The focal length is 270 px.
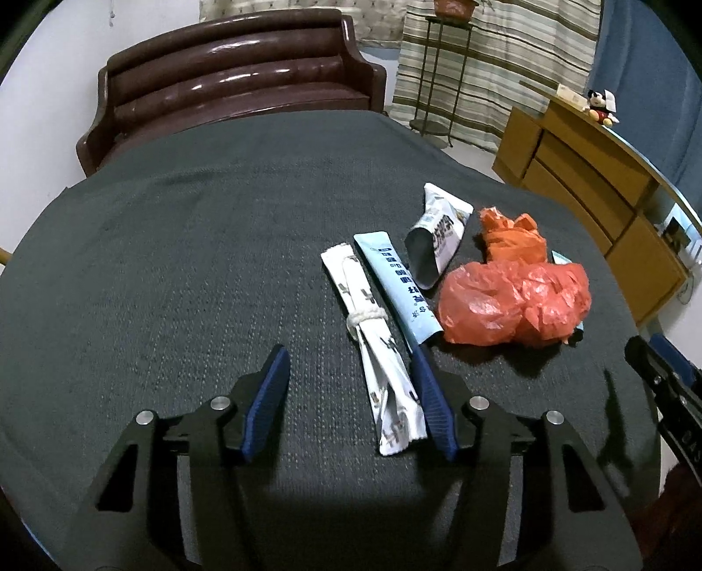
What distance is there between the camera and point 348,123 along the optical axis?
35.7cm

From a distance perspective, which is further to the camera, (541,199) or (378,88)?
(378,88)

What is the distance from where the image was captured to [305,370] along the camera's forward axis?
11.9cm

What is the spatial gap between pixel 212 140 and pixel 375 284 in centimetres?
33.5

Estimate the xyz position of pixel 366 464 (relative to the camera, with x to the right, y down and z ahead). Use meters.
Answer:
(0.006, 0.075, 0.094)

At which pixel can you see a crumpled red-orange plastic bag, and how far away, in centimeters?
(513, 299), 11.6 centimeters

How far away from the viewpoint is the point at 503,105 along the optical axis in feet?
4.45

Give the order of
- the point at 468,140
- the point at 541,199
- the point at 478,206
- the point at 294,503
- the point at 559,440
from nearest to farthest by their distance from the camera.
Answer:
1. the point at 559,440
2. the point at 294,503
3. the point at 478,206
4. the point at 541,199
5. the point at 468,140

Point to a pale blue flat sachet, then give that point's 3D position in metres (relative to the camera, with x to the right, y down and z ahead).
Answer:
[397, 286], at (0.024, 0.001, 0.140)

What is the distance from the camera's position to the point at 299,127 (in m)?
0.34

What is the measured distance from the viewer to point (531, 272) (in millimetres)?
122

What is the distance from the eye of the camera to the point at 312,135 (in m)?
0.32

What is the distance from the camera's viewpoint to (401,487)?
0.09 meters

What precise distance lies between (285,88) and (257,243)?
5.699 feet

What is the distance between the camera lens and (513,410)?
0.11m

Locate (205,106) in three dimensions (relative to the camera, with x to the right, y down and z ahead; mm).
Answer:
(-893, -1084, 1208)

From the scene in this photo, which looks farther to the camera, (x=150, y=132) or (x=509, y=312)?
(x=150, y=132)

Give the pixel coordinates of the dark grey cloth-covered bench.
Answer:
(176,264)

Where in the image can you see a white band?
(380,352)

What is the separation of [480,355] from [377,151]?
26.5 centimetres

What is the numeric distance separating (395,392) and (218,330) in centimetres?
9.3
